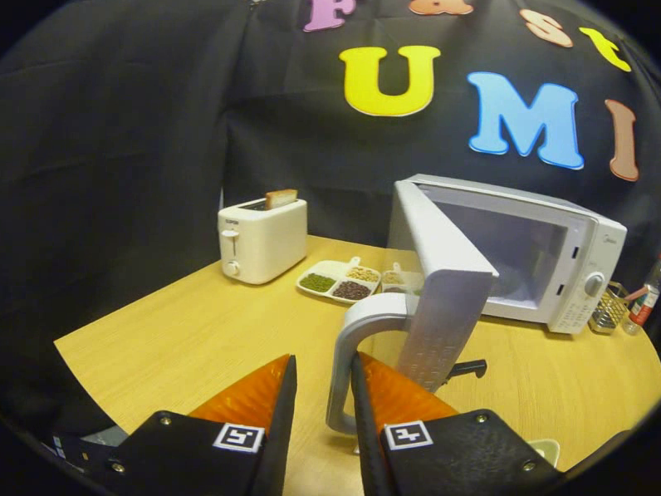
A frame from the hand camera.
Query: From where this photo was taken, how far away is the microwave door at <447, 289>?
Result: 10.1 cm.
Query: From where this photo was taken, how far away is the toaster at <261, 238>?
Result: 49.9 cm.
Query: From where this photo was taken, how far away is the spot at pixel <336, 71>?
Result: 69.9 cm.
Query: From where this photo was taken, how far away is the desk at <185, 339>?
Result: 35.8 cm.
Query: From where this photo was taken, how far away is the door handle at <345, 356>?
Result: 13.6 cm.
Query: From where this photo was taken, how far away is the spot at pixel <271, 438>?
Result: 6.7 cm.
